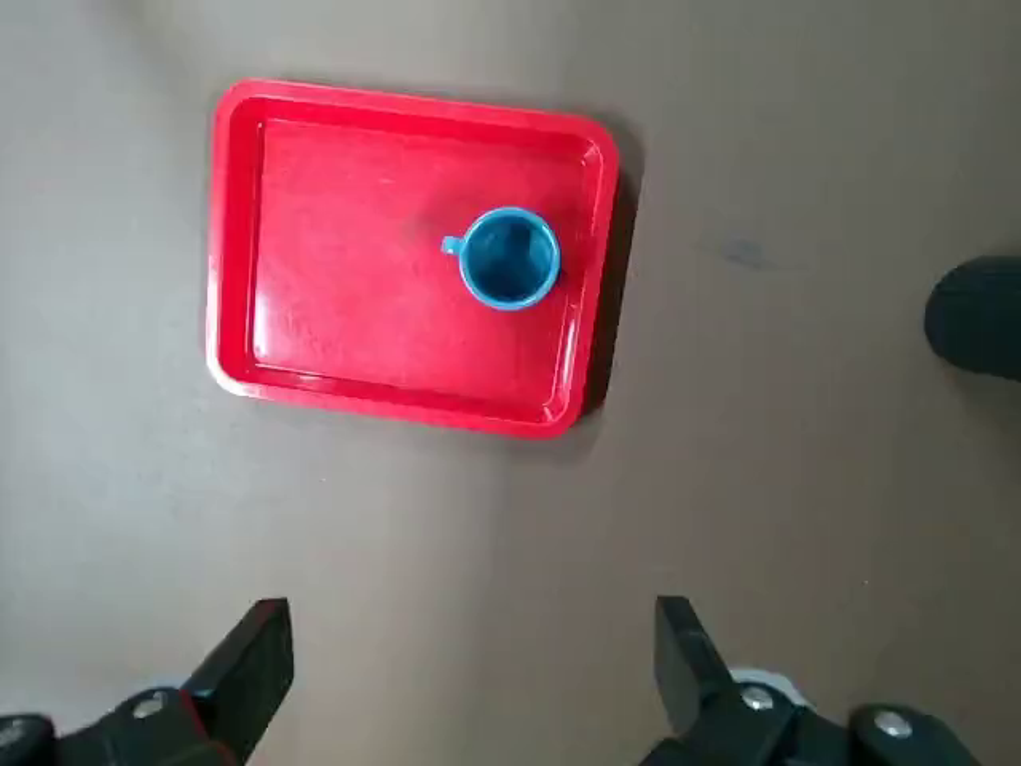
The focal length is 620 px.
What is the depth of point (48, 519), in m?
0.61
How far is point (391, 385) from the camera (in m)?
0.56
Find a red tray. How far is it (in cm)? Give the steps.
Position in the image: (342, 310)
Edge pixels: (210, 232), (599, 282)
Span in pixels = √((599 - 210)² + (282 - 232)²) = 392 px
True span ≈ 33.1 cm
Depth = focal length × true span / span in pixels = 620 × 33.1 / 392 = 52.4 cm
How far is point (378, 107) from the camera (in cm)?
49.2
